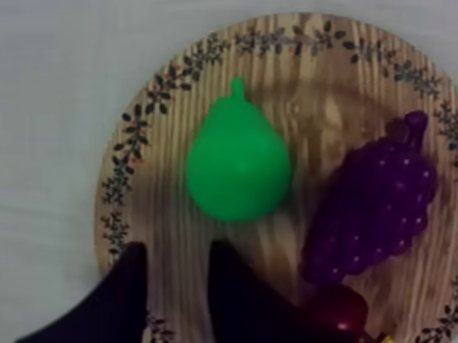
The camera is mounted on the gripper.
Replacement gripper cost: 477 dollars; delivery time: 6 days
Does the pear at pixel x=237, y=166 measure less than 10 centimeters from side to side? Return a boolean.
True
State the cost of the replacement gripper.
477 dollars
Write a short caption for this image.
Toy fruit on a wood-patterned plate
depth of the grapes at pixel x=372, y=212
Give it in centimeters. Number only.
23.4
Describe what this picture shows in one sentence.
A green toy pear, a bunch of purple toy grapes and a dark red round object sit on a round wood-patterned plate with a leafy border, with dark gripper fingers in the foreground.
